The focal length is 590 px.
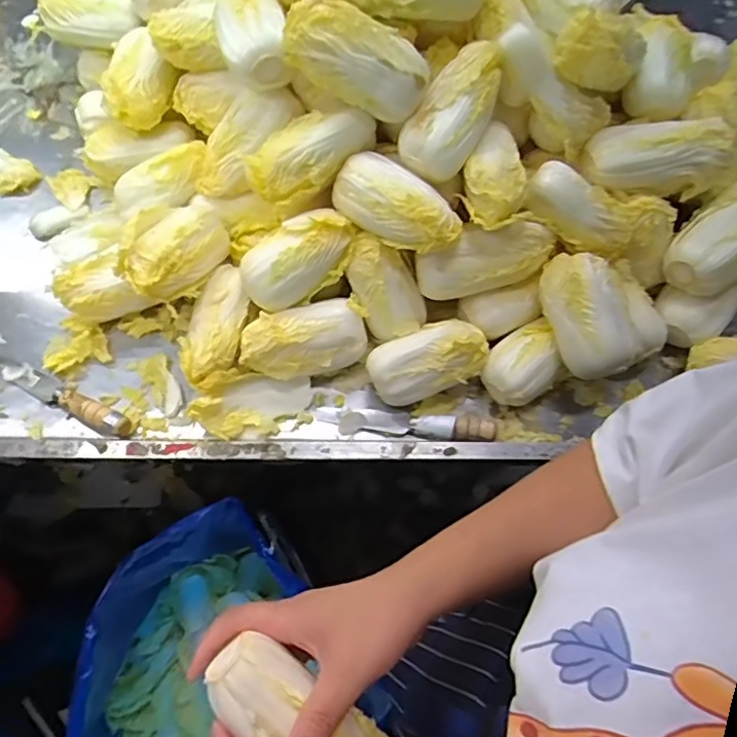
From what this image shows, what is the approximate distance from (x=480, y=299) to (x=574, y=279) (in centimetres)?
10.2

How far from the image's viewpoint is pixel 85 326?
2.246 feet

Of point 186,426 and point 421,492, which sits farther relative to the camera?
point 421,492

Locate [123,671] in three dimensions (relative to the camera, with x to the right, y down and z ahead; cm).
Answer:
(-34.8, 43.1, 82.8)

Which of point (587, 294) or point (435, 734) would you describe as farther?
point (587, 294)

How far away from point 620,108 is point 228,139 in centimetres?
46.4

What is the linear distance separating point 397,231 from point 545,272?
0.169 meters

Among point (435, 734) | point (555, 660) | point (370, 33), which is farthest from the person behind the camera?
point (370, 33)

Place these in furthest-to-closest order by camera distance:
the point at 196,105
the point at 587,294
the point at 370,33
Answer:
the point at 196,105 > the point at 587,294 > the point at 370,33

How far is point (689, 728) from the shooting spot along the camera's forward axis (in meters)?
0.236

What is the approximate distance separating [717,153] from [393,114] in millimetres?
358

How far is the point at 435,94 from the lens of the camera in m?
0.595

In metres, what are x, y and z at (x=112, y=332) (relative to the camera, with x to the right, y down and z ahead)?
(-0.309, -0.043, 0.709)

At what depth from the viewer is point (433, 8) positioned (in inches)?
23.62

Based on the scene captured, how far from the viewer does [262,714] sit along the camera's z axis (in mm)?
324

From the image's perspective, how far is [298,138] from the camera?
60.2cm

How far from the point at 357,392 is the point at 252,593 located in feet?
1.131

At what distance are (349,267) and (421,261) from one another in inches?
3.12

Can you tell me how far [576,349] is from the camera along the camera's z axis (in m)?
0.624

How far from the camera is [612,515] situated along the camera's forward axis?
0.393m

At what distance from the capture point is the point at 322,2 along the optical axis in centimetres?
55.9

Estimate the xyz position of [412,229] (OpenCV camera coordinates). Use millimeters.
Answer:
(45, -142, 602)
